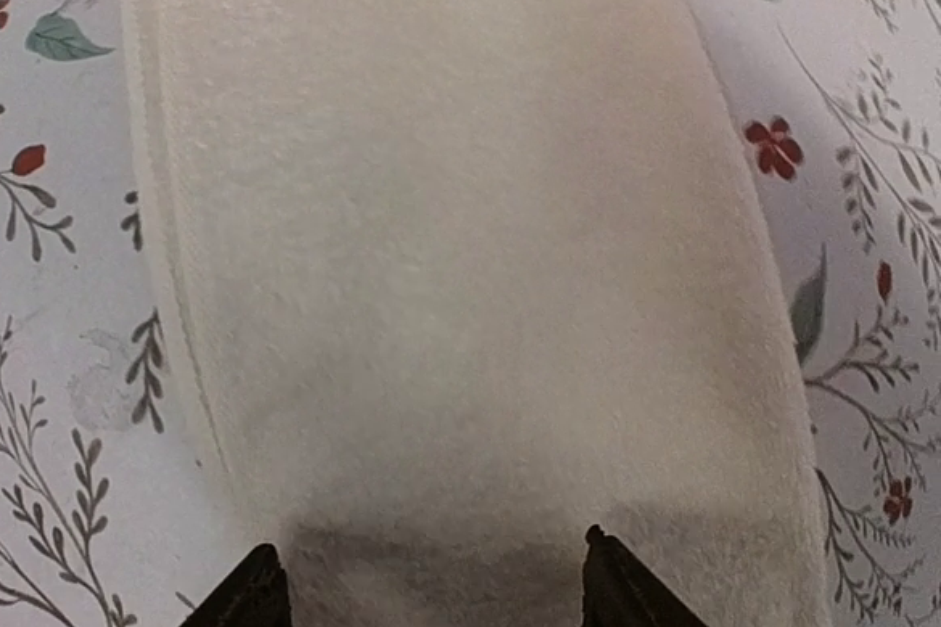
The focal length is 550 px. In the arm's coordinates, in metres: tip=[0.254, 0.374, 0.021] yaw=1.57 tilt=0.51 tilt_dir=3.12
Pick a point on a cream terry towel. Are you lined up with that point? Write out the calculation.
Cream terry towel: at (475, 315)
Spot straight below the gripper: (435, 552)
Error right in the image ≈ 0.008 m
Error up in the image ≈ 0.048 m
Image right, in the arm's axes = (cos(yaw), sin(yaw)) = (cos(1.57), sin(1.57)) = (0.001, 1.000)
Image up, in the arm's axes = (-sin(yaw), cos(yaw)) = (-1.000, 0.001)
Move = error right × image right + error up × image up = 0.008 × (0.001, 1.000) + 0.048 × (-1.000, 0.001) = (-0.048, 0.008) m
Goal = tip + move = (0.254, 0.374) + (-0.048, 0.008) = (0.206, 0.382) m
Distance to move = √((-0.048)² + 0.008²) = 0.049 m
Lined up (within 0.02 m)? 0.049 ≥ 0.02, so no
